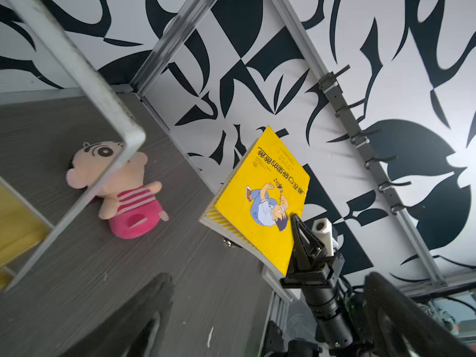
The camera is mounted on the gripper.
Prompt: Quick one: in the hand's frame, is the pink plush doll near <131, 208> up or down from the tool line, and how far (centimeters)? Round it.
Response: down by 13

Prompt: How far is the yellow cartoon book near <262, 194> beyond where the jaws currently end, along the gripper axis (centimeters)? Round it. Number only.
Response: 20

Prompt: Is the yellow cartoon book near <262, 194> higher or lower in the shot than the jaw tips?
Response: higher

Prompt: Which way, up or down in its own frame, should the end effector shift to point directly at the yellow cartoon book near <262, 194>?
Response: down

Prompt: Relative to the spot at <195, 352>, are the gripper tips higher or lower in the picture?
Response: higher

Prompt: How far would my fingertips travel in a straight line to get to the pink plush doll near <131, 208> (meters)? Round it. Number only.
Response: 0.37

